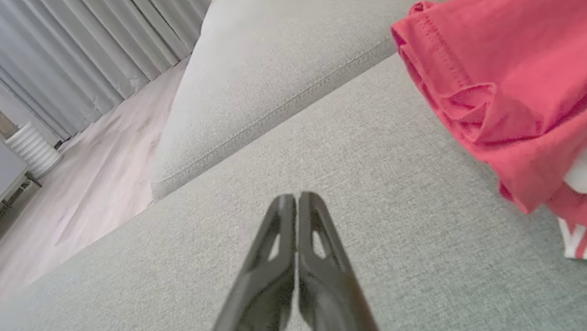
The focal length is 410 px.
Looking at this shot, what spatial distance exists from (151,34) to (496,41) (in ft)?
12.07

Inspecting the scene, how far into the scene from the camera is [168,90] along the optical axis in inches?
113.01

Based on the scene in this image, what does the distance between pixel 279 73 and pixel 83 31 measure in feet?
11.15

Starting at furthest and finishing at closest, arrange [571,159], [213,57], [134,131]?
1. [134,131]
2. [213,57]
3. [571,159]

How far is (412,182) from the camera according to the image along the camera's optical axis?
0.750 ft

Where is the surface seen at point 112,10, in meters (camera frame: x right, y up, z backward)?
(-1.464, 1.254, -3.346)

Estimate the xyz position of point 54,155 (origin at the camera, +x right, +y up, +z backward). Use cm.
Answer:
(-182.5, 7.3, -314.3)

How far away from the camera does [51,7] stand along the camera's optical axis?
3.28 m

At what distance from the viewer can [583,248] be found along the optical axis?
0.15m

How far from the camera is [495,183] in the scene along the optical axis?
0.651 feet

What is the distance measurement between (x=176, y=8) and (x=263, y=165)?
11.307 feet

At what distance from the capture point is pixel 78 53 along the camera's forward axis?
3.46 m

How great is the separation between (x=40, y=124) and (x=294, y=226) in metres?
4.25

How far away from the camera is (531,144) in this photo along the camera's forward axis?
14.6 cm

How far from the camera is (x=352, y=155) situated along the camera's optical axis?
0.28 metres

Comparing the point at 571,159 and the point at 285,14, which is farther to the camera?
the point at 285,14

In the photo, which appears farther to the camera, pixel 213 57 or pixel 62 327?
pixel 213 57

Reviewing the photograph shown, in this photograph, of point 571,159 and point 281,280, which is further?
point 571,159

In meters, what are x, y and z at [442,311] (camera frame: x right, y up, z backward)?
(0.061, -0.059, -0.166)

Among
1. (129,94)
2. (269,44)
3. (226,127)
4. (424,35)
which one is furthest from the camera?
(129,94)

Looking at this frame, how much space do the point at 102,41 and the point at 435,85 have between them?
12.409 ft

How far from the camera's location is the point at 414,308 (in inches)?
6.81

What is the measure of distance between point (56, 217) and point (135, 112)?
1110 millimetres
